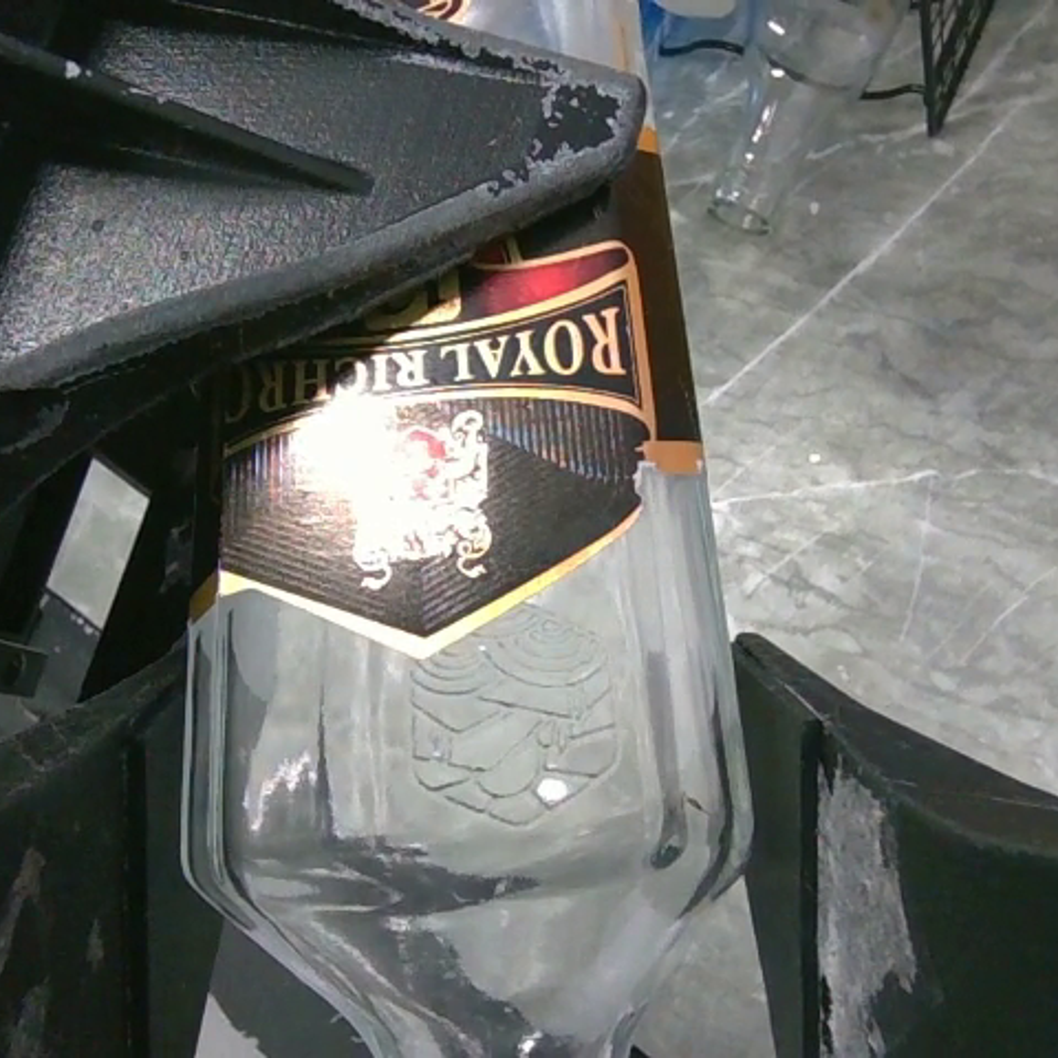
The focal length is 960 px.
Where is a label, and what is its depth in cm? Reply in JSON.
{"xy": [441, 439], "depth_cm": 11.4}
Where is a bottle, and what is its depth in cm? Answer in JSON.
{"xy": [466, 832], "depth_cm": 10.3}
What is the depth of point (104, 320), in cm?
9.8
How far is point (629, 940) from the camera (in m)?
0.108
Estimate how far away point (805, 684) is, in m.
0.113
